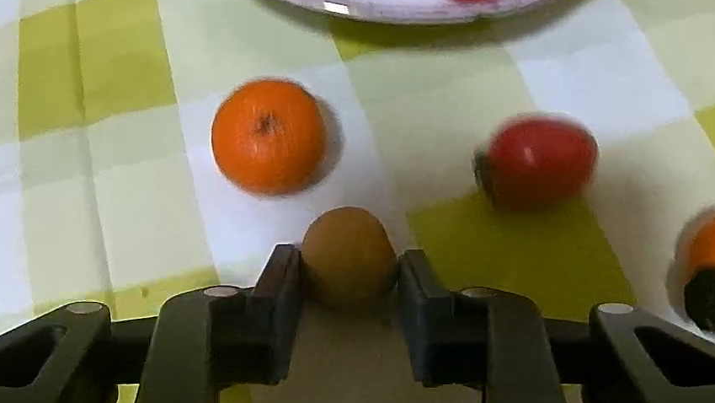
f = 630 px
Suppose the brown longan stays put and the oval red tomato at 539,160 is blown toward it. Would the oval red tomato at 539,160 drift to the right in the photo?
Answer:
no
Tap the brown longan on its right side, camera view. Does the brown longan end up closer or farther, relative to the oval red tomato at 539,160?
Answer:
farther
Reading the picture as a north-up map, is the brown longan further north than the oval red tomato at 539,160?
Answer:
no
